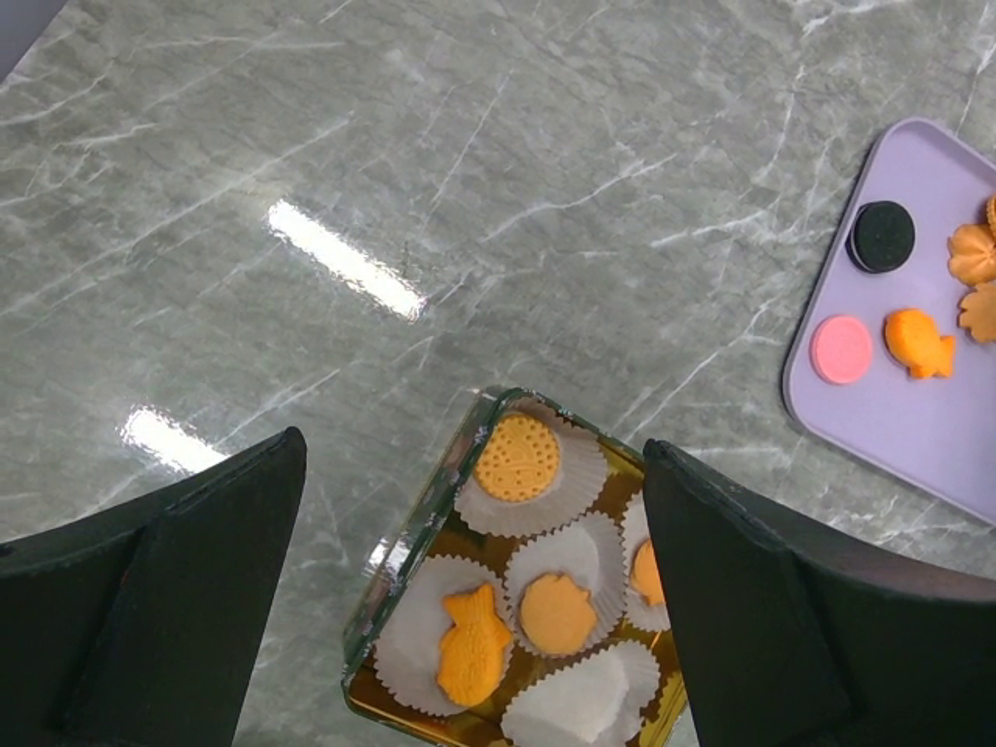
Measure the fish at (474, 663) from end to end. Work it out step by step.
True size ~ 6.0 cm
Edge pixels: (472, 705), (478, 587)
Apparent size = sqrt((478 - 472)**2 + (705 - 587)**2) = 118 px
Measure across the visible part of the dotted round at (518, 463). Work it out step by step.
True size ~ 4.6 cm
Edge pixels: (500, 499), (541, 423)
Apparent size = sqrt((541 - 500)**2 + (499 - 423)**2) = 86 px
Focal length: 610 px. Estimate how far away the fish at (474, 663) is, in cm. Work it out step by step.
Depth = focal length * true size / apparent size = 610 * 6.0 / 118 = 31.0 cm
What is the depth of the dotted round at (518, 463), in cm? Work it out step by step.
Depth = focal length * true size / apparent size = 610 * 4.6 / 86 = 32.6 cm
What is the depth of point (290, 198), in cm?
31.2
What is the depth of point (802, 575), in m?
0.07
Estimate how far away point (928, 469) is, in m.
0.42
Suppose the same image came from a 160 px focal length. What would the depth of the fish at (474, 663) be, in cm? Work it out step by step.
Depth = focal length * true size / apparent size = 160 * 6.0 / 118 = 8.1 cm
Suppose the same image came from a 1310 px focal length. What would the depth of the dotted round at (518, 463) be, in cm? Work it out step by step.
Depth = focal length * true size / apparent size = 1310 * 4.6 / 86 = 70.1 cm
